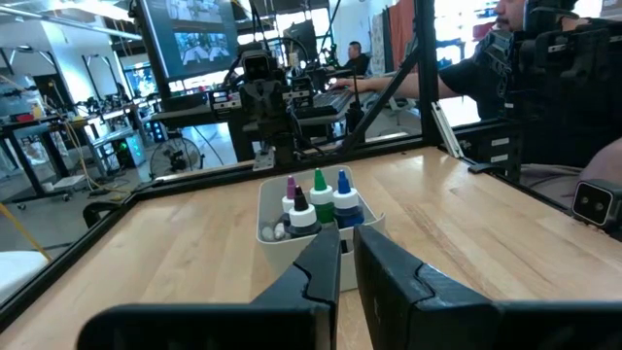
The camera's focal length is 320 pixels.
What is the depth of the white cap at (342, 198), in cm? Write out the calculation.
True span ≈ 2.6 cm
Opposite edges: (333, 198), (358, 198)
Span in pixels = 358 - 333 = 25 px
Depth = focal length * true span / span in pixels = 320 * 2.6 / 25 = 33.3 cm
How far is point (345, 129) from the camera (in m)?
0.912
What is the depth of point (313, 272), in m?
0.070
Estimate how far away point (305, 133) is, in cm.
101.9
